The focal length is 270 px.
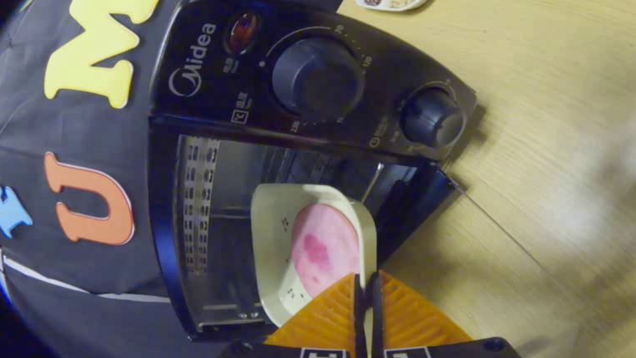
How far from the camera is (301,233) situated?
211 millimetres

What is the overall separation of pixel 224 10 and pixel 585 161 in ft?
0.69

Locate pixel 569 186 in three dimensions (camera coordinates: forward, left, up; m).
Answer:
(0.112, -0.157, -0.007)

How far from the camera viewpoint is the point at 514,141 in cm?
14.9

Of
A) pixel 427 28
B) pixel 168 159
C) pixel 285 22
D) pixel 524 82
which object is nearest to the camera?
pixel 285 22

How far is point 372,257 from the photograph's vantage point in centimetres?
13.6

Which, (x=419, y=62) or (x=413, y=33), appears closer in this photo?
(x=419, y=62)

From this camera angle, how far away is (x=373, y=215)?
0.21m

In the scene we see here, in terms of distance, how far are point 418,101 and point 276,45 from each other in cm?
7.8

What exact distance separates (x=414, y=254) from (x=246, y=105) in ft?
0.66

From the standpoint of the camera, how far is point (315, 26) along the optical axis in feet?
0.28

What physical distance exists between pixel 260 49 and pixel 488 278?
21.6 centimetres

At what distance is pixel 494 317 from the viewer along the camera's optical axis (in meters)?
0.14

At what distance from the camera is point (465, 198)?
0.18 m

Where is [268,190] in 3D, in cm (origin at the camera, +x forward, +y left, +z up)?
(22.4, 4.2, -1.1)

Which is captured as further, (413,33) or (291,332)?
(413,33)

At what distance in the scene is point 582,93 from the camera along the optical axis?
0.10 m

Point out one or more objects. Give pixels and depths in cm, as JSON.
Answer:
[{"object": "black electric oven", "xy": [295, 75], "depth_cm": 8.5}, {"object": "white plate", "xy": [281, 257], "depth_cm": 24.2}]
